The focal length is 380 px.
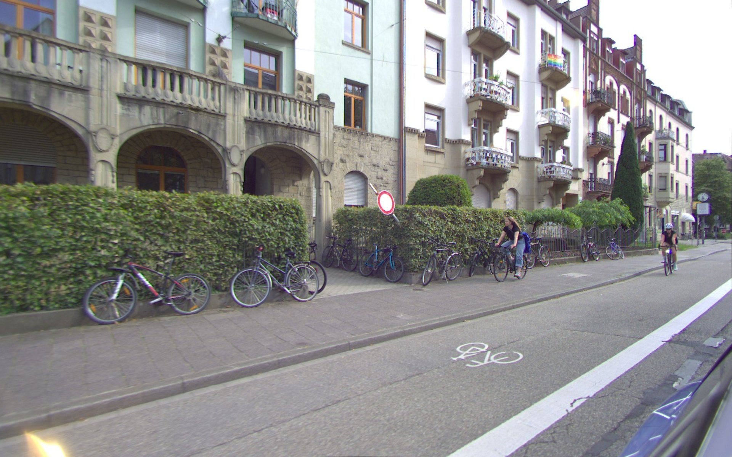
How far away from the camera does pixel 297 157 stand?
1361cm

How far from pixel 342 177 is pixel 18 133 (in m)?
9.79

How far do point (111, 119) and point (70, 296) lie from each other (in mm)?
5181

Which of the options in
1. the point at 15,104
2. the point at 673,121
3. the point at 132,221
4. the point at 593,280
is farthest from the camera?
the point at 673,121

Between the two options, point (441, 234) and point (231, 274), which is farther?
point (441, 234)

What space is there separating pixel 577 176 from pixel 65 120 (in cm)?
3043

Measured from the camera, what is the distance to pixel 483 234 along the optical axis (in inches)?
449

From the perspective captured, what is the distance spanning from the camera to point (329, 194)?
15.1m

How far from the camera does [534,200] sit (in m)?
24.7

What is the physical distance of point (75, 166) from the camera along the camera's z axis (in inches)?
380

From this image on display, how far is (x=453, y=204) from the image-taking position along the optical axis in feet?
35.0

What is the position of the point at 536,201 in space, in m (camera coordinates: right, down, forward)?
(11.43, -1.42, 24.61)

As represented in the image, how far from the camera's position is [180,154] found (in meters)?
11.4

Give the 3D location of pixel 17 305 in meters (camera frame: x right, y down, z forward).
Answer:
(-4.52, 1.03, 4.98)

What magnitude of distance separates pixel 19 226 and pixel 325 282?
5608 millimetres

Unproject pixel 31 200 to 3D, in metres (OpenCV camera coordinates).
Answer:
(-4.58, -0.32, 5.26)

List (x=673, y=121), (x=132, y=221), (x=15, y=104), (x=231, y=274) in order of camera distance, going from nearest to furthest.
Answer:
(x=132, y=221) < (x=231, y=274) < (x=15, y=104) < (x=673, y=121)

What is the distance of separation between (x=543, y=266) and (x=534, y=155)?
1375 centimetres

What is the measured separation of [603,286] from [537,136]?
17.2 metres

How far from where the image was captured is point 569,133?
25.9m

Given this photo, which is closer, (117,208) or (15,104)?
(117,208)

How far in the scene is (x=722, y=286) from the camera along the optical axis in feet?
31.5

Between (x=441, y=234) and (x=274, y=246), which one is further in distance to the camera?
(x=441, y=234)
